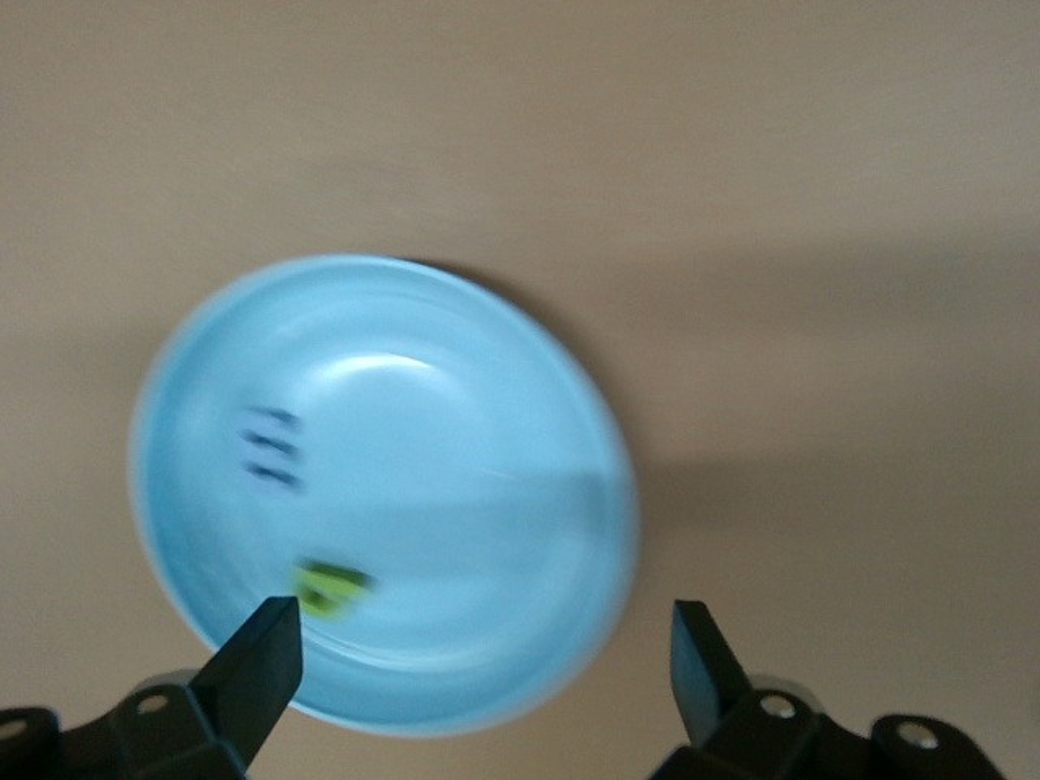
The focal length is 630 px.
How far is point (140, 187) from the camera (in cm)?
25.4
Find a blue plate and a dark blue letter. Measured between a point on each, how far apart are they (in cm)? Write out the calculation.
Blue plate: at (486, 374), depth ≈ 24.6 cm
Dark blue letter: at (268, 447), depth ≈ 26.3 cm
Offset across the image ≈ 9.7 cm
Depth offset = 26.3 - 24.6 = 1.7 cm
Straight-line distance = sqrt(offset across the image^2 + depth offset^2) = sqrt(9.7^2 + 1.7^2) = 9.8 cm
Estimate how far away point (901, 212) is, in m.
0.222
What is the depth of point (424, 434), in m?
0.256
